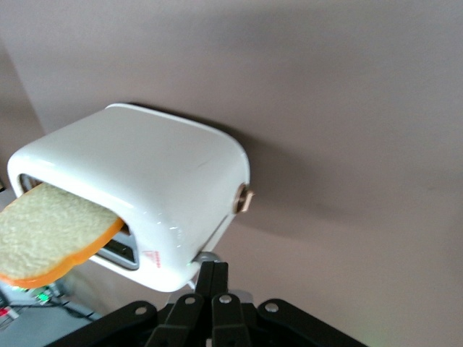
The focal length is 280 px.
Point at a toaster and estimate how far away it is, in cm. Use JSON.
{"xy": [145, 188], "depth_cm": 23.7}
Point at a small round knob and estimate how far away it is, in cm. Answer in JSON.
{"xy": [244, 198], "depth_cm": 33.1}
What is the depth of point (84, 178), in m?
0.24
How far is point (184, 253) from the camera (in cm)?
24.6
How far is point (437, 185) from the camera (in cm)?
27.8
